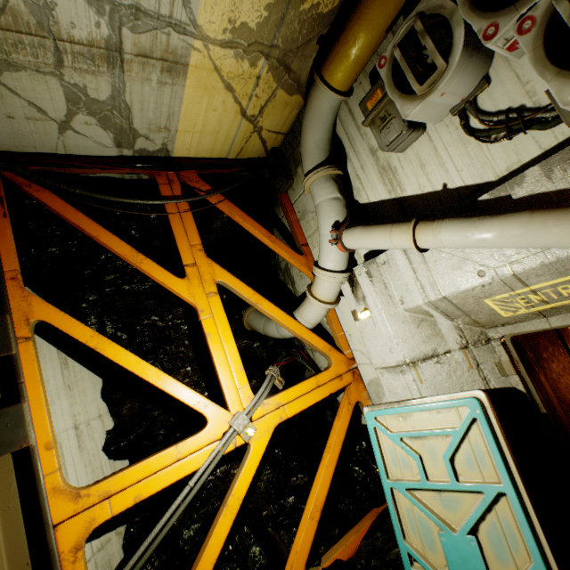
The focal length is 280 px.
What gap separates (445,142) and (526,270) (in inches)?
67.9

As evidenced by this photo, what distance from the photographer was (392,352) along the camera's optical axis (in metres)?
4.17

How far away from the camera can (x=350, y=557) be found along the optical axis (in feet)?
13.9

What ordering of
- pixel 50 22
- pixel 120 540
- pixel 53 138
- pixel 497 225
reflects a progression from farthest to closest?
pixel 120 540
pixel 53 138
pixel 50 22
pixel 497 225

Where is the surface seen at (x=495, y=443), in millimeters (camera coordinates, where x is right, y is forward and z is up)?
(2284, 3090, -1714)

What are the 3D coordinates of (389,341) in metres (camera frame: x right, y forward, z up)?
(1.53, 4.17, -0.83)

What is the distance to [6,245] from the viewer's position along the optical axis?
11.9 feet

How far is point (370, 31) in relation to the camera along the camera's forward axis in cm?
326

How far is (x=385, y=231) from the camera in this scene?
364cm

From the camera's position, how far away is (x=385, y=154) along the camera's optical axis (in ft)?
13.3

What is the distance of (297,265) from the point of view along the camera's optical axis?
571 centimetres

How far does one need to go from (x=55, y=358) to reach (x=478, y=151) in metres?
6.49

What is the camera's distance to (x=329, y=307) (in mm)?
4812

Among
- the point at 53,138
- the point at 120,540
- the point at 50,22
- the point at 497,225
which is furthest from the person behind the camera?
the point at 120,540

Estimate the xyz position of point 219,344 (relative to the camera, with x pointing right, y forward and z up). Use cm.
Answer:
(-102, 442, -92)

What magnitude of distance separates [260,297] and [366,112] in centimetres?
317

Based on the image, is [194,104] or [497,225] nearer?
[497,225]

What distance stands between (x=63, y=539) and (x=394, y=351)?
4432 millimetres

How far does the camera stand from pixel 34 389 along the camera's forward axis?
130 inches

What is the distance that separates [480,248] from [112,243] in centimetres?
471

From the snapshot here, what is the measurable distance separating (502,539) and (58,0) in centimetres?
701

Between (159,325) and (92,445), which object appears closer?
(92,445)

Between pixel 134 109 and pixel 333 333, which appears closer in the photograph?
pixel 134 109
